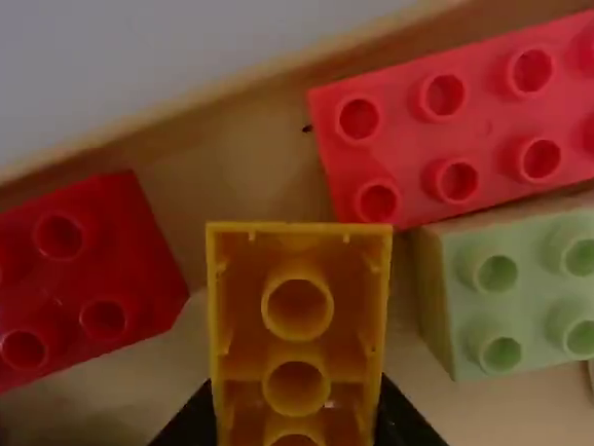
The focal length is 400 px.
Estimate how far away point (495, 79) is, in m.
0.07
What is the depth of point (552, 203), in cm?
8.0
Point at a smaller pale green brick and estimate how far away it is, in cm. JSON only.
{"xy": [513, 283], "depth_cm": 7.6}
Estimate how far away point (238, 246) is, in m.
0.07
